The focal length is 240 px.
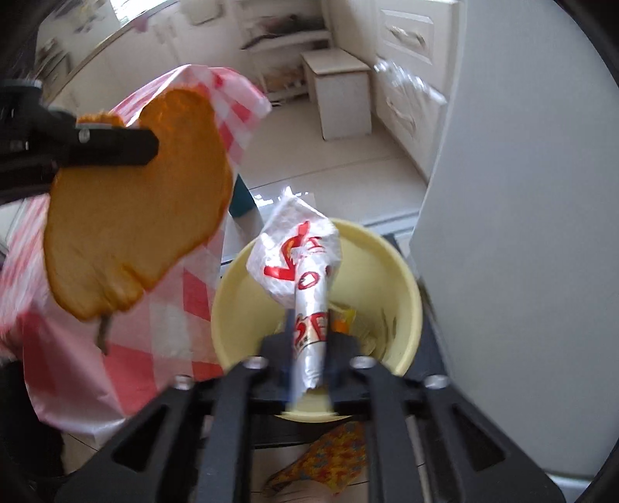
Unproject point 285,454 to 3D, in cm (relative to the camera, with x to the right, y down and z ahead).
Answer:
(-4.6, 37.1, 33.8)

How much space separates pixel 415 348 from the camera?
18.5 centimetres

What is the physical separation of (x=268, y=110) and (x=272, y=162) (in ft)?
0.719

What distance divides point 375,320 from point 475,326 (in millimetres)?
149

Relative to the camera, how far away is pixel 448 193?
23.8 centimetres

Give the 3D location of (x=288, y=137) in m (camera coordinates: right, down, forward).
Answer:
(-0.079, -0.444, 0.788)

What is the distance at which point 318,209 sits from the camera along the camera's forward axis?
1.994 ft

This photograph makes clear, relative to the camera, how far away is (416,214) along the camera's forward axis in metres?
0.557

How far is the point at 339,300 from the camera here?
358mm

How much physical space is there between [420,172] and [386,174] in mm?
103

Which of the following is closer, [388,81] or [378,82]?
[388,81]

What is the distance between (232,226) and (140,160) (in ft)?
1.866

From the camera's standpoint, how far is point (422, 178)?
0.594 meters

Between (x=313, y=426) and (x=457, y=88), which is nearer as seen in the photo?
(x=457, y=88)

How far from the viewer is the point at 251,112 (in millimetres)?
486

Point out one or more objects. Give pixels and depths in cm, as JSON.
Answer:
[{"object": "bin", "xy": [402, 286], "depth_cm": 21.9}]

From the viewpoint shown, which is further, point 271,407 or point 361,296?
point 361,296

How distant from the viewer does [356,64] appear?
53.9 cm
